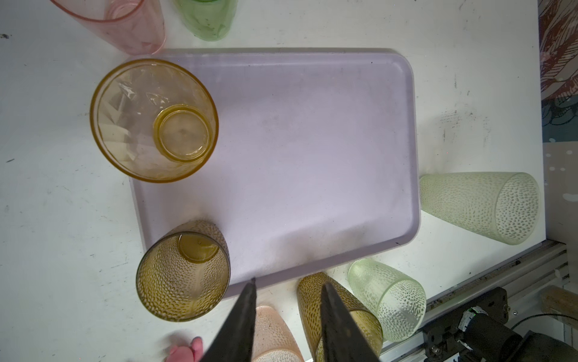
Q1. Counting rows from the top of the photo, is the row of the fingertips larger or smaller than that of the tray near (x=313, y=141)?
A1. larger

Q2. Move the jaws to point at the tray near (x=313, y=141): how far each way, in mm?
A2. 38 millimeters right, 4 millimeters up

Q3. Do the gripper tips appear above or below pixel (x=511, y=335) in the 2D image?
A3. above

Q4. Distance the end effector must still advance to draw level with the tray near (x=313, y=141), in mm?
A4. 204 millimeters

